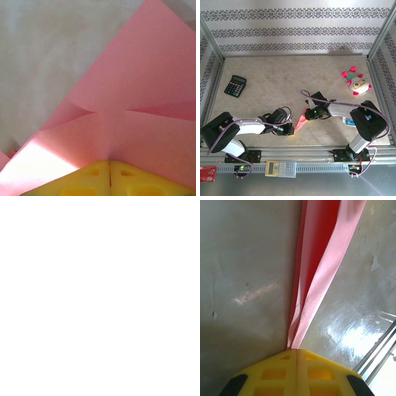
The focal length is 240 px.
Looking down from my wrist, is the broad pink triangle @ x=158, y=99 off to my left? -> no
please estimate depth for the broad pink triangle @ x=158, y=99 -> approximately 79 mm
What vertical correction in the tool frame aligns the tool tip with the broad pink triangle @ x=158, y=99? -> 33 mm up
